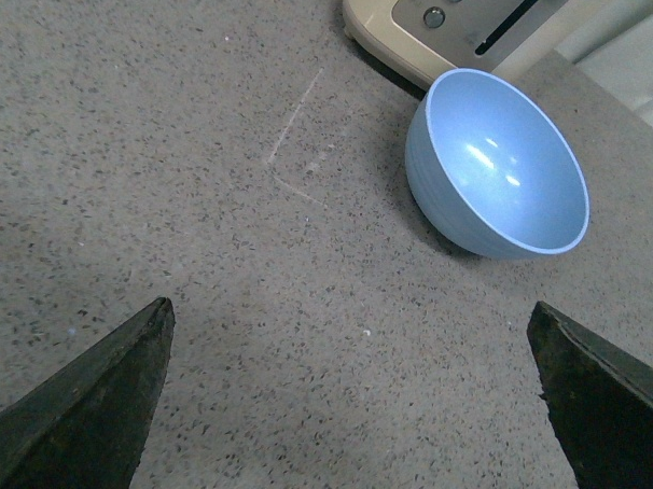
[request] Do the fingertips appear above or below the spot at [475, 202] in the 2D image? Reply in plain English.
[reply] The fingertips appear below the spot at [475, 202] in the 2D image.
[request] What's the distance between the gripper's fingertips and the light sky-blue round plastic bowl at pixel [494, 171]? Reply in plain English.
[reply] Straight-line range from the fingertips to the light sky-blue round plastic bowl: 27.1 cm.
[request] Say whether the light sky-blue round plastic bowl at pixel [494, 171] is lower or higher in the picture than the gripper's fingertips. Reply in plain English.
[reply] In the picture, the light sky-blue round plastic bowl at pixel [494, 171] appears higher than the gripper's fingertips.
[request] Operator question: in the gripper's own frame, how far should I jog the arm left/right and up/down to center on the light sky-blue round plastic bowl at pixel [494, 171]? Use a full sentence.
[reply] To center the light sky-blue round plastic bowl at pixel [494, 171] on the tool axis, the gripper moves 13.3 cm to the right and 5.4 cm down.
